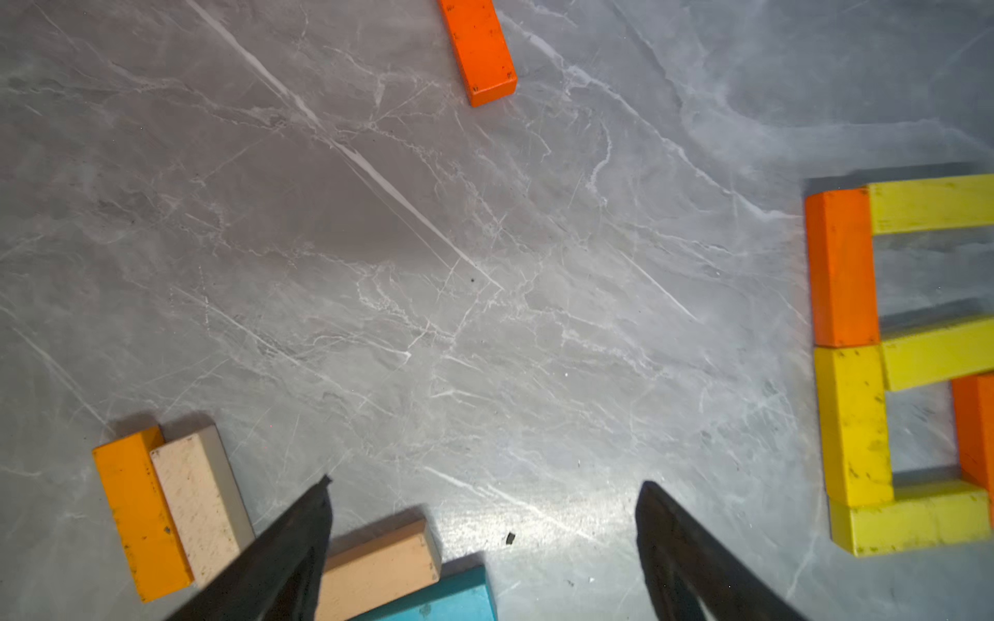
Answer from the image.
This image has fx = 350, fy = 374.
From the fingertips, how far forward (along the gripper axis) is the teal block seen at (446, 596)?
0.047 m
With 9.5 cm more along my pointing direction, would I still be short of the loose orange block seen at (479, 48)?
yep
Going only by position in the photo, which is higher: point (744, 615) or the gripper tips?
the gripper tips
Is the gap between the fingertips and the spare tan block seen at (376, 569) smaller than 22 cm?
yep
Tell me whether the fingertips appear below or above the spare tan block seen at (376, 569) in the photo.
above
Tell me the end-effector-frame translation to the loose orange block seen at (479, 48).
left by 0.004 m, up by 0.122 m, forward by 0.185 m
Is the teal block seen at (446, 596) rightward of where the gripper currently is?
nope
